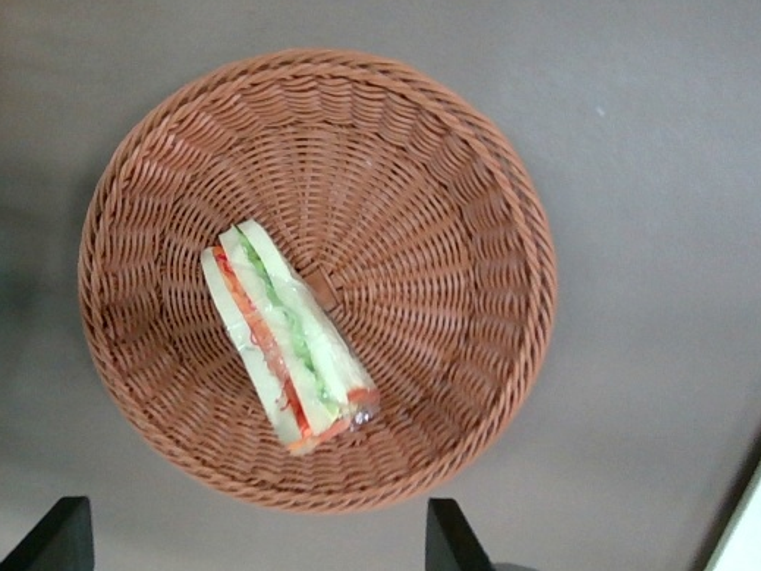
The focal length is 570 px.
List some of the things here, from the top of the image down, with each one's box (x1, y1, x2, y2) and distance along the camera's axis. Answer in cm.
brown wicker basket: [79, 50, 556, 512]; 36.8 cm
wrapped sandwich: [202, 220, 378, 455]; 30.1 cm

